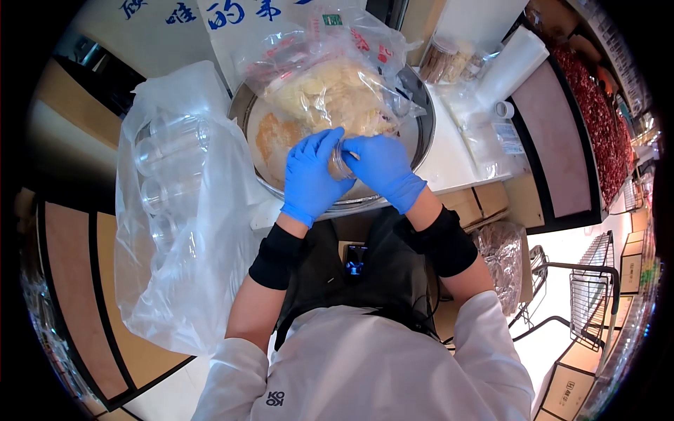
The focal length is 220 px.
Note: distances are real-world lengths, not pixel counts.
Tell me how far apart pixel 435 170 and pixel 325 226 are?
1.098 ft

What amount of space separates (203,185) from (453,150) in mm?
549

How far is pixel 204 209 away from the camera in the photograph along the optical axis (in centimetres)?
27.5

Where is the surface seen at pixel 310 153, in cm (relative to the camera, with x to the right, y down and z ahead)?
(-4.4, -8.0, 30.4)

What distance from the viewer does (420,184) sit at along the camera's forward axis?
0.290 metres

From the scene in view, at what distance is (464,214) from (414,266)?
0.208 metres

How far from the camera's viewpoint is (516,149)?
0.483 metres

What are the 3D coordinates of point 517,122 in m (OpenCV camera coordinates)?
(0.557, -0.273, 0.468)

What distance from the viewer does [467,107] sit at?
503mm

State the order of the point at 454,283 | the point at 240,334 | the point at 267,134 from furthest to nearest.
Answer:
the point at 267,134 → the point at 454,283 → the point at 240,334

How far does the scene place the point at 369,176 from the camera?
0.306 m

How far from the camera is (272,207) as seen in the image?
44.3 cm

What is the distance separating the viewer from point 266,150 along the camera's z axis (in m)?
0.466

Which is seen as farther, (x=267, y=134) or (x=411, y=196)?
(x=267, y=134)

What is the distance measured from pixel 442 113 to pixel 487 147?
158 millimetres

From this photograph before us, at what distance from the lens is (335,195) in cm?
33.5

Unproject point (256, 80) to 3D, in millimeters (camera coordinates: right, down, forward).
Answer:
(-202, -306, 420)

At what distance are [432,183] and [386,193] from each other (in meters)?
0.217

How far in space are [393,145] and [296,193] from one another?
0.158 m

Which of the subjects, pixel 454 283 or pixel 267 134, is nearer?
pixel 454 283

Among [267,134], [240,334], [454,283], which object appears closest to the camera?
[240,334]

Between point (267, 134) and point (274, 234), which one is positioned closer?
point (274, 234)

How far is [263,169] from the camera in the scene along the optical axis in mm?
456
